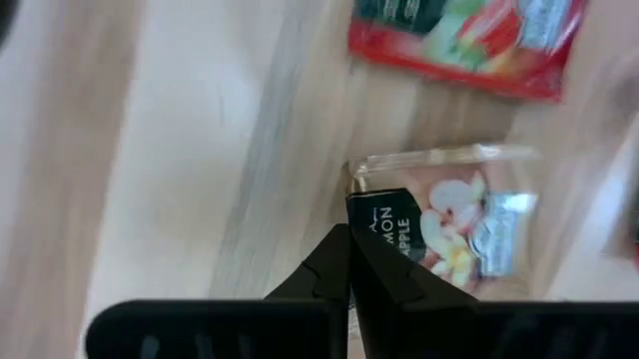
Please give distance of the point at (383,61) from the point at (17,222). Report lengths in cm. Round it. 14 centimeters
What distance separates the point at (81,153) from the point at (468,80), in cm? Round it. 14 centimeters
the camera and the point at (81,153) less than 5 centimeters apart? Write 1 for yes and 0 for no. 0
